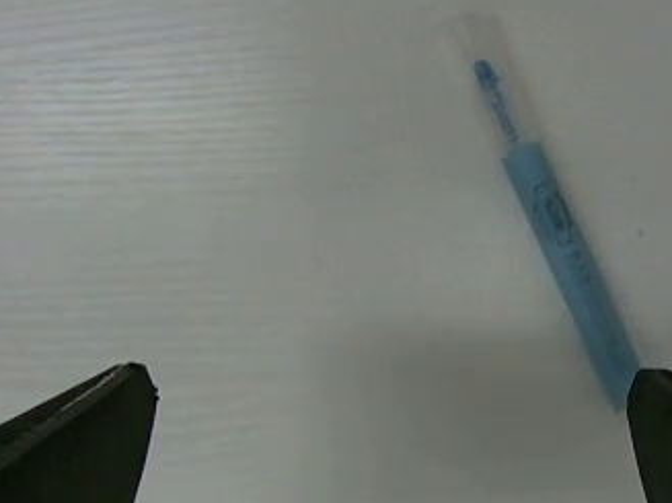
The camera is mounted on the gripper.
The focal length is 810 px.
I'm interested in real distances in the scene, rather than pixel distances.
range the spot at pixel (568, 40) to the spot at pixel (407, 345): 10cm
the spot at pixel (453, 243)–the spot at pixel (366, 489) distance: 8cm
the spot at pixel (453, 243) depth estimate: 23cm
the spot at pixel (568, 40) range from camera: 22cm
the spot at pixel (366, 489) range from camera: 24cm
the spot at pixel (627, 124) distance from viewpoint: 22cm
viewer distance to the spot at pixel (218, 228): 23cm
